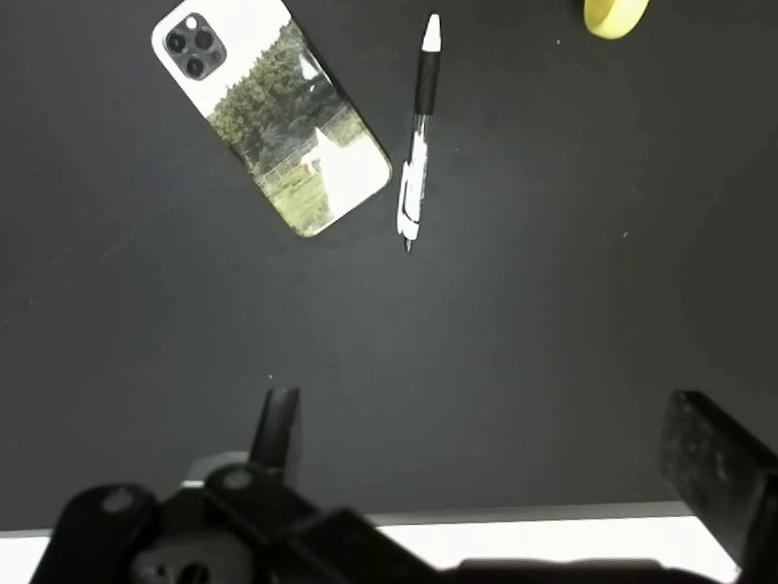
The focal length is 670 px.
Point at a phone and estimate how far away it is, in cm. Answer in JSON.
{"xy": [231, 47], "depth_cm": 38.2}
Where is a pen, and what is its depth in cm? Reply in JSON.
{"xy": [431, 42], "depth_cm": 38.5}
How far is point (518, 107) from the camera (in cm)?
40.6
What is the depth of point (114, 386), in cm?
48.2
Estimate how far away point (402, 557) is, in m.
0.089
